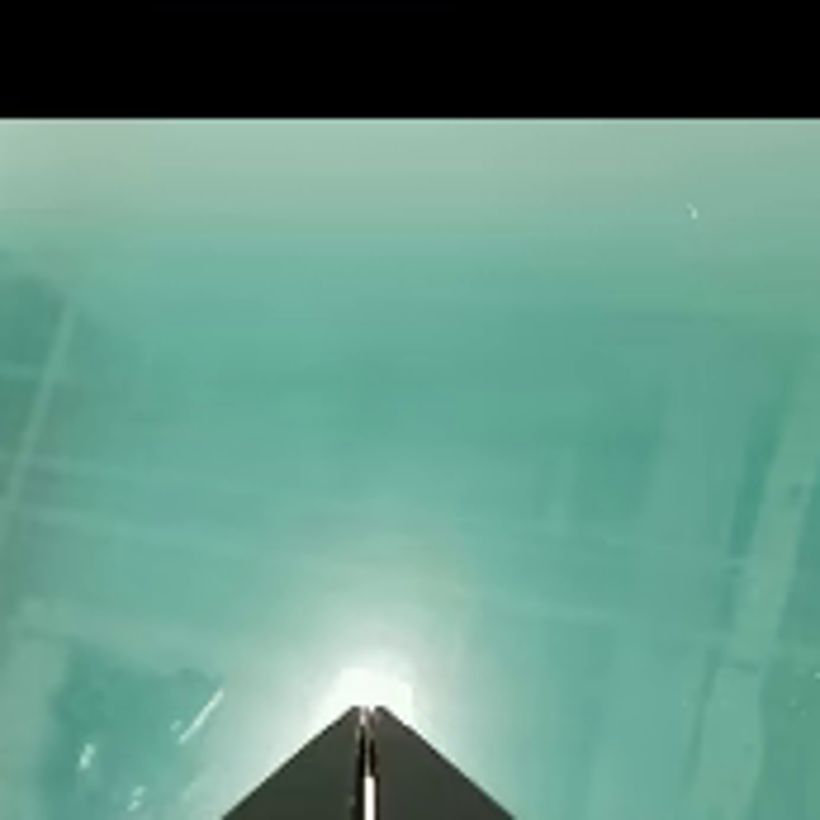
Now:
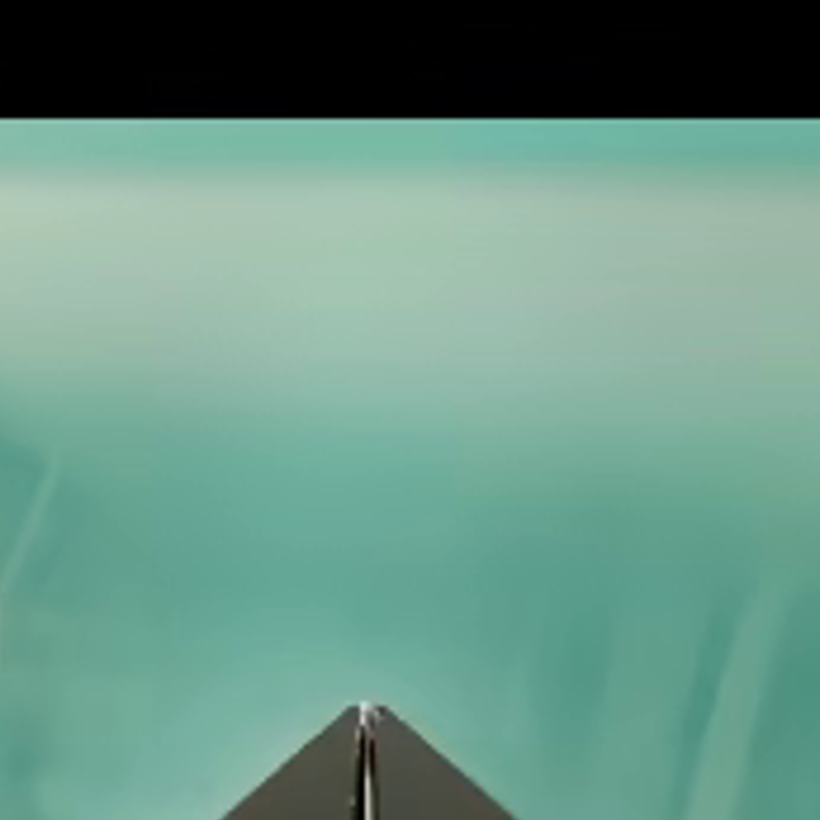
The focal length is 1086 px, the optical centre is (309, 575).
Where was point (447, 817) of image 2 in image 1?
on the gripper
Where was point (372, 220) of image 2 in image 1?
out of view
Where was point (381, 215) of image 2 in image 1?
out of view
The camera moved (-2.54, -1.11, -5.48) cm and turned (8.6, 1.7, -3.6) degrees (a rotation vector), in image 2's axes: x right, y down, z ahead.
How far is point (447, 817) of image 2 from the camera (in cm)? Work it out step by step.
Same point in image 1: it moves with the camera, so can't triangulate
Estimated depth: about 12.9 cm
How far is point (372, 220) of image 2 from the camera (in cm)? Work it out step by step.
Same point in image 1: out of view, so can't triangulate
Estimated depth: about 52.5 cm
